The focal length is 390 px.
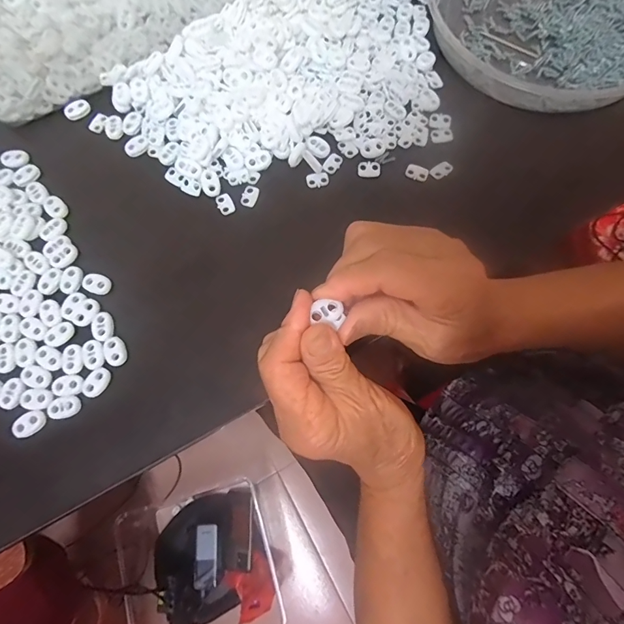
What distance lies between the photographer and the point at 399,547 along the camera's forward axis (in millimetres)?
240

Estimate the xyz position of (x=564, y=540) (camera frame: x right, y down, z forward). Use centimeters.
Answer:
(14.4, 13.0, 22.4)

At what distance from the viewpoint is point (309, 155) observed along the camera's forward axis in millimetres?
333

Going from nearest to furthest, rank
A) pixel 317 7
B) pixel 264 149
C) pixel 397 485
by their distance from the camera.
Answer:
pixel 397 485 < pixel 264 149 < pixel 317 7

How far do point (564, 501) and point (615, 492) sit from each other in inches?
1.14

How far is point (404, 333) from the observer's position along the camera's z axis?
0.216 metres

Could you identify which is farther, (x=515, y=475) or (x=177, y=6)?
(x=177, y=6)

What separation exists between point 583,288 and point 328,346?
0.185 meters

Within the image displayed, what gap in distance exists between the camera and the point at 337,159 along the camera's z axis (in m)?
0.340

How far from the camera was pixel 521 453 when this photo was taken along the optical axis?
0.960ft

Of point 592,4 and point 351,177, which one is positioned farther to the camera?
point 592,4

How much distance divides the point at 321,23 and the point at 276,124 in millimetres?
119

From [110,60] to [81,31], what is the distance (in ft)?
0.117

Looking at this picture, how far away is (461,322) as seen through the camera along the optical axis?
8.08 inches

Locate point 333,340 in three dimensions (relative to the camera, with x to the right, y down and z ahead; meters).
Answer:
(0.011, 0.015, 0.209)

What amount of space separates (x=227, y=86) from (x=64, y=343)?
0.250 m

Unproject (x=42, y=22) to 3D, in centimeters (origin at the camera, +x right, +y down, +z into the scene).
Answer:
(-23.3, -25.0, 33.9)

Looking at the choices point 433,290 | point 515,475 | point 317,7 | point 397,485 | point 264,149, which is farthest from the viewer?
point 317,7

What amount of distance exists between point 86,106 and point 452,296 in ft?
1.200

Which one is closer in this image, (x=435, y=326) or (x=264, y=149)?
(x=435, y=326)

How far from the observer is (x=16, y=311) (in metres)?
0.305

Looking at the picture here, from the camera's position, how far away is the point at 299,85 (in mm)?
344

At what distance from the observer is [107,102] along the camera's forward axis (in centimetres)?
35.8
